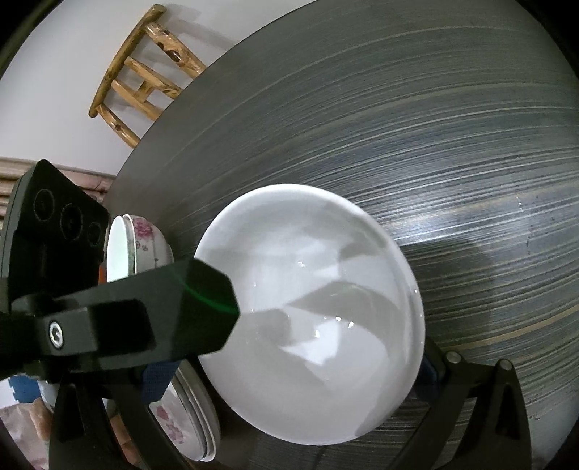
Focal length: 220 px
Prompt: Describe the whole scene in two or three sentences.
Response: A shiny white bowl sits on a dark, streaky wood-grain tabletop, with black gripper parts reaching in from the left and bottom edges. Some white dishes with pink floral patterns are partly hidden at the left. A wooden chair stands beyond the table near the top left.

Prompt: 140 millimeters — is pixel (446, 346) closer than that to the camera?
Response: yes

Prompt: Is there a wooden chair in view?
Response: Yes, part of a wooden chair is visible near the top left.

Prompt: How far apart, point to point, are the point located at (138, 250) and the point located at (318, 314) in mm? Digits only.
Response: 174

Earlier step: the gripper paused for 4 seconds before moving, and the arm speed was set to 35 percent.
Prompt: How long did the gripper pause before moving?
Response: 4 seconds

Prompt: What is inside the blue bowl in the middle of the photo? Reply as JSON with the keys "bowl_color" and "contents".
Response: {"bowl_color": "white, not blue", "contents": "nothing, it is empty"}

